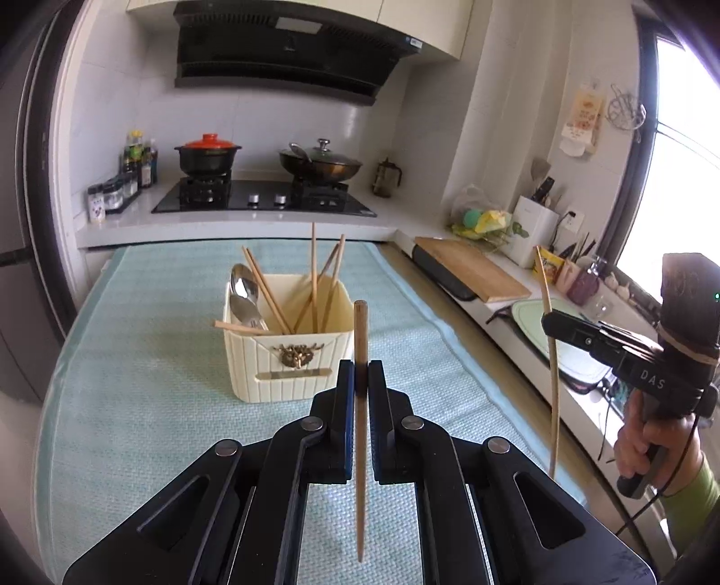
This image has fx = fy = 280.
What distance is the spot at pixel (449, 92) from the camera at?

~86.4 centimetres

What distance is the spot at pixel (308, 382) from the camera at?

~34.7 centimetres

What distance is the spot at pixel (157, 347) from the camera at?

~36.4 centimetres

What distance is the spot at pixel (188, 309) from the camera at?

~45.6 centimetres

